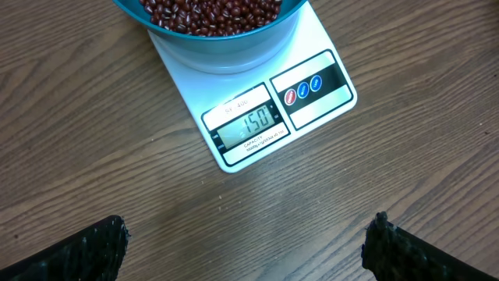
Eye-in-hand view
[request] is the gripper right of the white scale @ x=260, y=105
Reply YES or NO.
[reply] NO
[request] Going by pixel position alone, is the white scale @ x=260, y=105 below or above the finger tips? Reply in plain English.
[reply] The white scale @ x=260, y=105 appears above the finger tips in the shot.
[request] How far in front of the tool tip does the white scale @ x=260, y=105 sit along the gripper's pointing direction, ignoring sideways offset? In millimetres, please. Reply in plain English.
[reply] The remaining forward travel before the fingers are even with the white scale @ x=260, y=105 is 157 millimetres.
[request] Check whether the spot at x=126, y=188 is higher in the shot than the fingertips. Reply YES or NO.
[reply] YES.
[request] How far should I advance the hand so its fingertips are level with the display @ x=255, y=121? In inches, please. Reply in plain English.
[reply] Depth-wise, along the approach, the display @ x=255, y=121 lies in front of the fingers by 6.0 inches.
